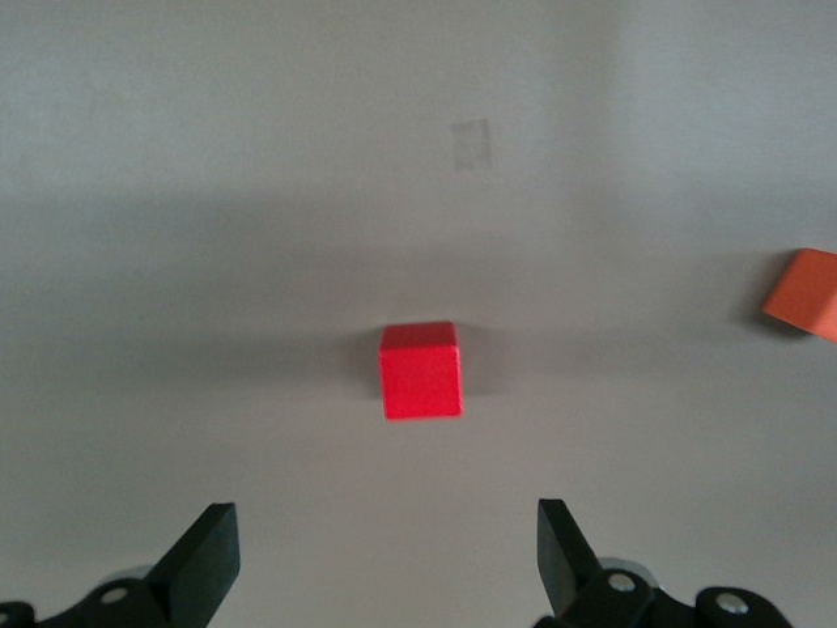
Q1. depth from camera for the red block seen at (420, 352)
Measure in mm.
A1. Roughly 311 millimeters.

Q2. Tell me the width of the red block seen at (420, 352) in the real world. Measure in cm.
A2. Roughly 4.9 centimeters.

